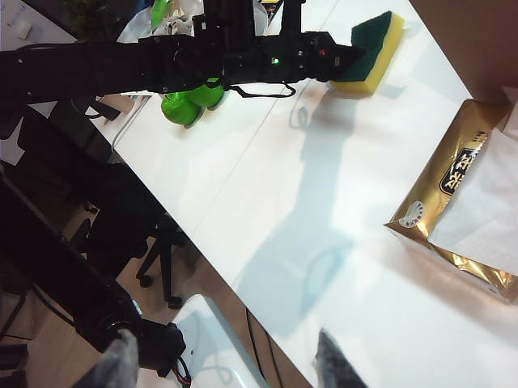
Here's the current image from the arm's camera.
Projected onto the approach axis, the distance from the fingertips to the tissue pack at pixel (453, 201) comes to 7.0 in.
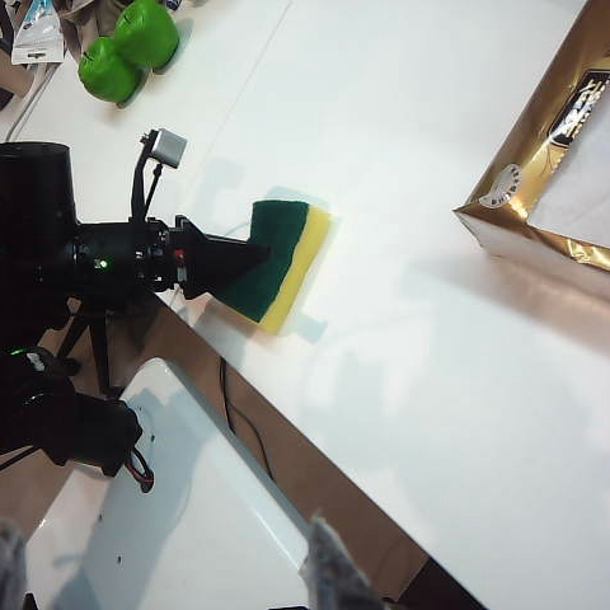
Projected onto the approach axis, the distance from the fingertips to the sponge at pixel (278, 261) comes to 14.1 in.
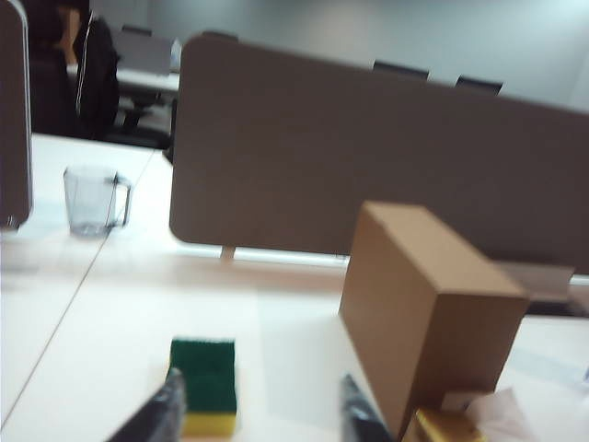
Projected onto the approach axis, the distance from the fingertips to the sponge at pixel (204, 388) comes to 8.3 in.
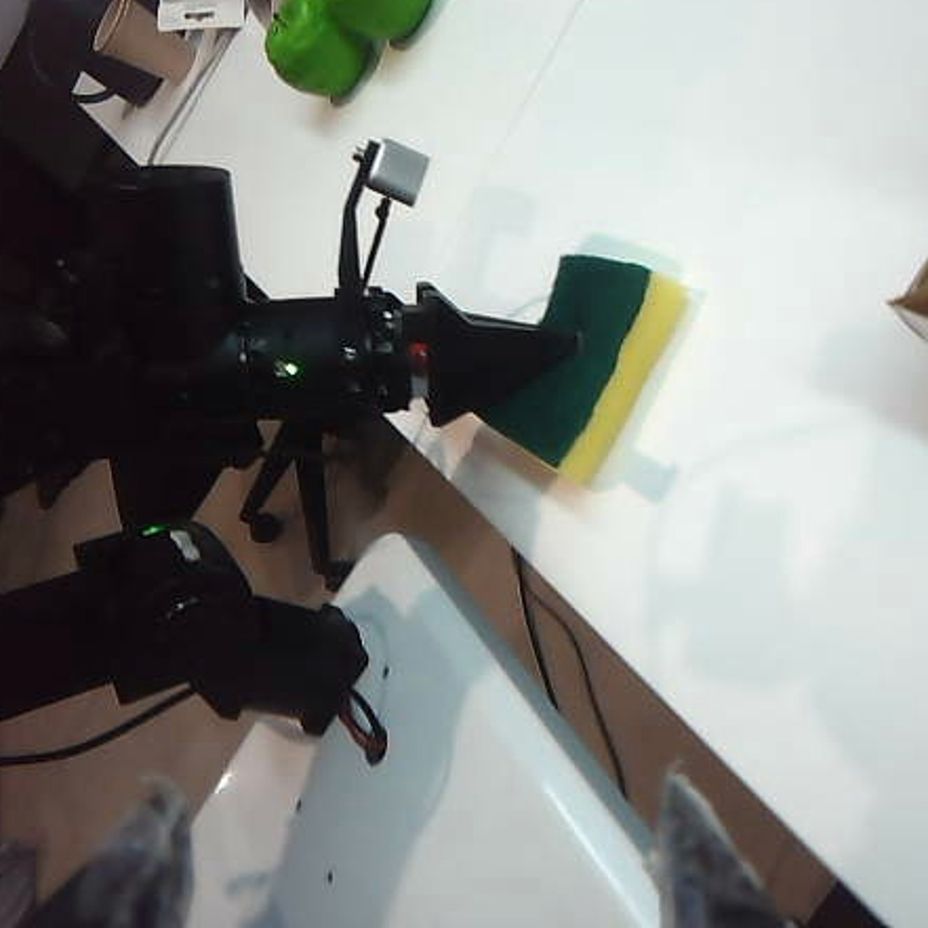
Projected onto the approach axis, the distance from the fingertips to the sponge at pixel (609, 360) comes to 13.6 in.
